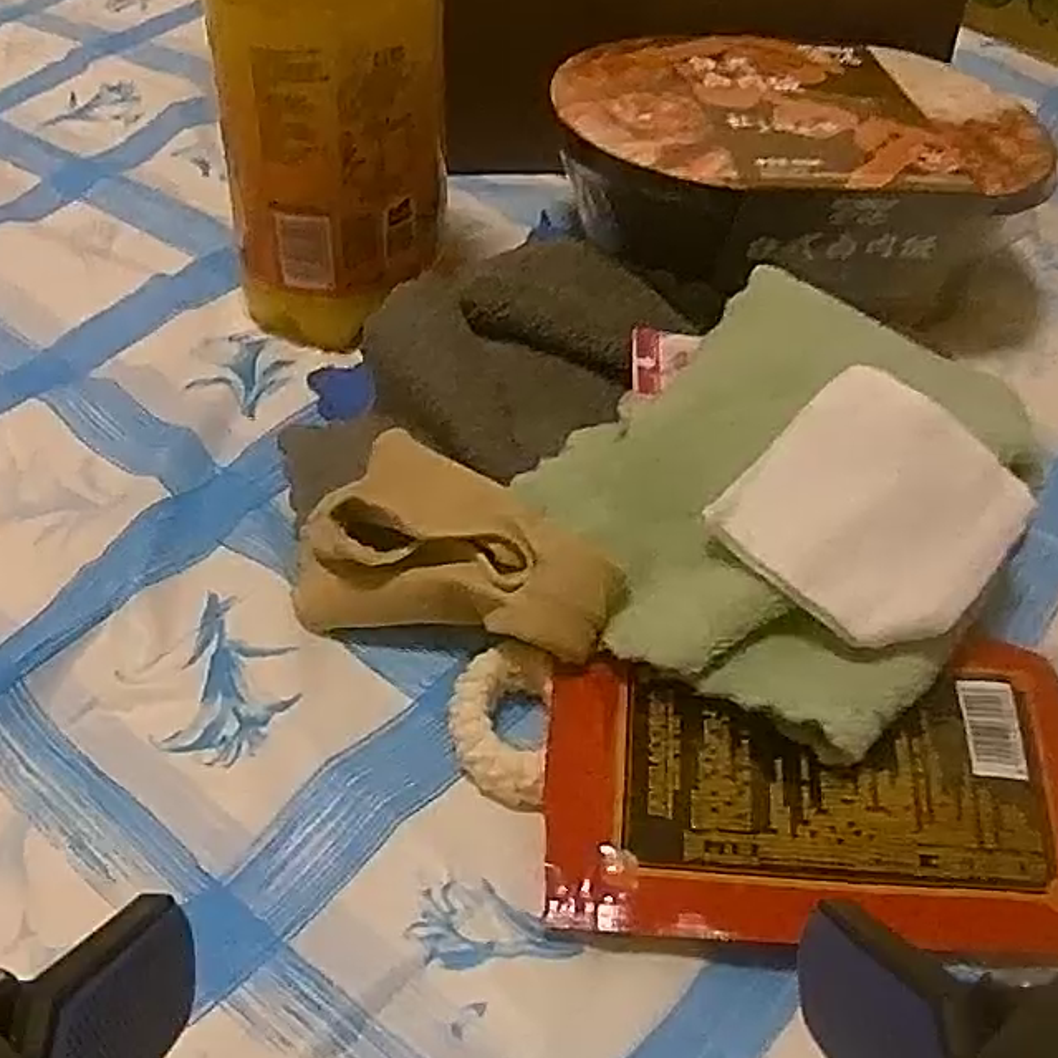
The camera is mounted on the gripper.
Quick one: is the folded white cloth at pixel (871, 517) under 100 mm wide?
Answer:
Yes.
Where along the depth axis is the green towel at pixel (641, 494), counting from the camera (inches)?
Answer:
14.4 in.
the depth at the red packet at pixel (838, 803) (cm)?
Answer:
32.6 cm.
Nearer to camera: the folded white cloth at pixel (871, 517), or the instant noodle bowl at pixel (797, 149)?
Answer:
The folded white cloth.
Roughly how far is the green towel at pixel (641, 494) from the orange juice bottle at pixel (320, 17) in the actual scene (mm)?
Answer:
192 mm.
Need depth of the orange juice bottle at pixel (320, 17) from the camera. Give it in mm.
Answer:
375 mm.
